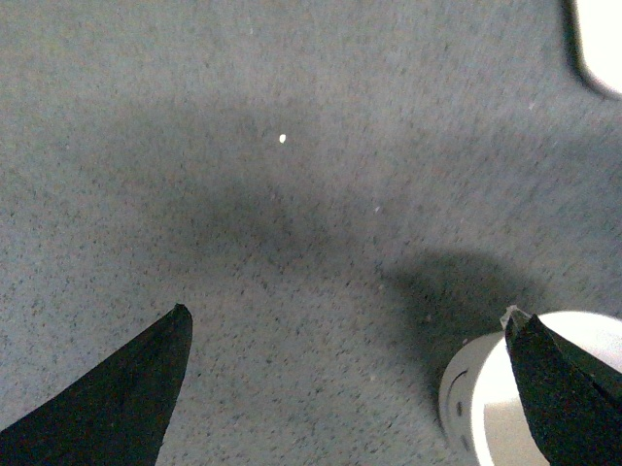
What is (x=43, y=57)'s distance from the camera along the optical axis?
0.372m

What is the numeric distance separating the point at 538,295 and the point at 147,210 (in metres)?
0.282

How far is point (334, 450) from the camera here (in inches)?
9.10

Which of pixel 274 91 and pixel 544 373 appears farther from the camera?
pixel 274 91

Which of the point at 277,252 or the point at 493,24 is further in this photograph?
the point at 493,24

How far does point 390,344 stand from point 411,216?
0.293ft

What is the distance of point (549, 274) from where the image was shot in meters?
0.249

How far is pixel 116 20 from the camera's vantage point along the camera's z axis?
0.381 m

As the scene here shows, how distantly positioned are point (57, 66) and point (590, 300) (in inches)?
18.84

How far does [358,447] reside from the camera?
0.756ft

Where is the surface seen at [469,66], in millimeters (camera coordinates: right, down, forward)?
(131, -141, 316)

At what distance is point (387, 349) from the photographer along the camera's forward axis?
0.805 feet

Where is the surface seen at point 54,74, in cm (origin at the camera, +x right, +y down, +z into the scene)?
(-24.1, -15.5, 36.2)

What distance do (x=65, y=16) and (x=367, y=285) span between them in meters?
0.406

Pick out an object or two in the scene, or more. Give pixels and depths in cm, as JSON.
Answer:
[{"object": "white mug", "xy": [481, 397], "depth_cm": 15.5}]

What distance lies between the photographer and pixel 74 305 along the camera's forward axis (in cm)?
27.5

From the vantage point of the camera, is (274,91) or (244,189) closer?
(244,189)

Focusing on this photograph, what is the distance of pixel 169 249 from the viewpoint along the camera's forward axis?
284 mm
